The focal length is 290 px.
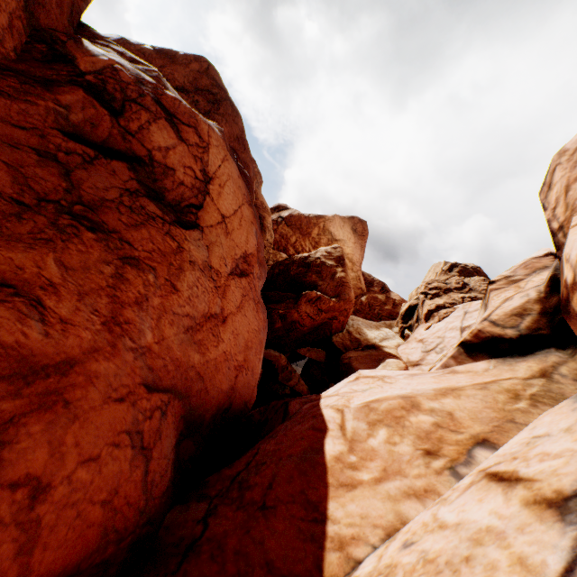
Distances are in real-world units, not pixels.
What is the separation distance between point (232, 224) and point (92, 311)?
824cm

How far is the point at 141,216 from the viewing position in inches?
334

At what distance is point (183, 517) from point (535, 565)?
7193mm

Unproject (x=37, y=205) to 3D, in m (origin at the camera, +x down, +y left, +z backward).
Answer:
(-1.79, 5.40, -6.20)

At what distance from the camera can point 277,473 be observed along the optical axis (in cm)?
661

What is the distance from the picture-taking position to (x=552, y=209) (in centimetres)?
817

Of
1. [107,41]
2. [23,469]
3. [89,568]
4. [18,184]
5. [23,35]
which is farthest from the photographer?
[107,41]

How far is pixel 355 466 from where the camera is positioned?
6.18 m

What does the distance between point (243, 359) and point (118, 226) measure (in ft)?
23.5

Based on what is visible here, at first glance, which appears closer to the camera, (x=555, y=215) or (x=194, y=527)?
(x=194, y=527)

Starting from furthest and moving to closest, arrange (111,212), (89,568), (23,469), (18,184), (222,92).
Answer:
1. (222,92)
2. (111,212)
3. (18,184)
4. (89,568)
5. (23,469)

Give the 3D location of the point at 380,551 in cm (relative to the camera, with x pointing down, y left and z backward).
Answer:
(399, -139, -438)

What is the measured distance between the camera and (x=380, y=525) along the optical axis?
5.07 m

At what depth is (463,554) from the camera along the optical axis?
2945 mm

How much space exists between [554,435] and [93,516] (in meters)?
6.93

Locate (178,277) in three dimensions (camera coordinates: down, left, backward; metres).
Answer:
(-0.34, 3.31, -8.66)

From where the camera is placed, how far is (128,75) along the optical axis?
35.3 ft

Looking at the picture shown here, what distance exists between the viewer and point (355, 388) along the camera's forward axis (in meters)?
9.01

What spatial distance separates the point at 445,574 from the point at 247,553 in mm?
3994

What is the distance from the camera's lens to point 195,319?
9.06 meters

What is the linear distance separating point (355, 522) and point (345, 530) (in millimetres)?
224

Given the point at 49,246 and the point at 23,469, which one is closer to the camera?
the point at 23,469
